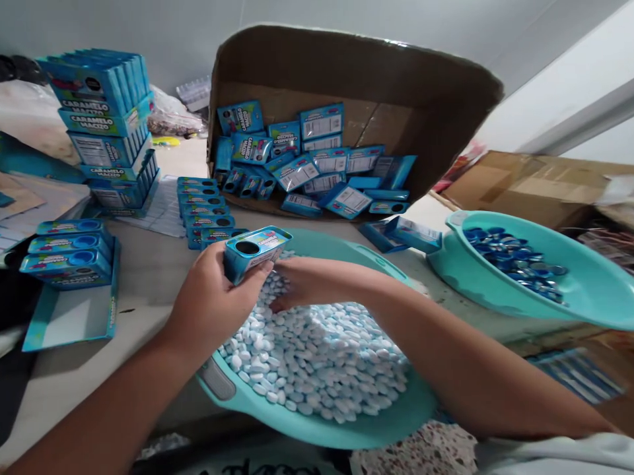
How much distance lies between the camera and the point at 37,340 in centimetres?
15.6

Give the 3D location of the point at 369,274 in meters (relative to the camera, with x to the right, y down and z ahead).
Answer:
(0.047, 0.049, 0.245)

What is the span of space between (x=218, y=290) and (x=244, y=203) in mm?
368

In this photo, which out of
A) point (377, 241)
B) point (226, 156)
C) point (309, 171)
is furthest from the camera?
point (377, 241)

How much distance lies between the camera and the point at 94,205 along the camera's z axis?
0.929ft

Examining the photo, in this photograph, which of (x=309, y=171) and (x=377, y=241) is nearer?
(x=309, y=171)

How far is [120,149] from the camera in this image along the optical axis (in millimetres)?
248

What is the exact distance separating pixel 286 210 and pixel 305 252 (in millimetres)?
175

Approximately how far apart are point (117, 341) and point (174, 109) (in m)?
0.843

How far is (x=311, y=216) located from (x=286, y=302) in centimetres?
31.6

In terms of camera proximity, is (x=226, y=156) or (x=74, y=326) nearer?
(x=74, y=326)

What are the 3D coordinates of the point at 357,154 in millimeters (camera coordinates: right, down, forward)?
(91, -280, 615)

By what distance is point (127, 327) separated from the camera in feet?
0.730

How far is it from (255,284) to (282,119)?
1.808 ft

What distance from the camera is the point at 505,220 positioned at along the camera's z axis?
68.5 centimetres

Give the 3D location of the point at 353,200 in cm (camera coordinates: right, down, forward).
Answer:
(7.3, -11.3, 55.0)

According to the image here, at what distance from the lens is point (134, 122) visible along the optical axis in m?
0.258

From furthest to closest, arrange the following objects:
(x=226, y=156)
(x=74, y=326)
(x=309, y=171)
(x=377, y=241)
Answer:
(x=377, y=241) > (x=309, y=171) > (x=226, y=156) > (x=74, y=326)

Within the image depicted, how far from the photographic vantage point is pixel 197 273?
164 mm

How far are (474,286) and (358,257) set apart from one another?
0.269 metres

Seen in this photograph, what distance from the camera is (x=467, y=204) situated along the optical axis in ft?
5.136

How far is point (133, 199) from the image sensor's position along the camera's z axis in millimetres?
309
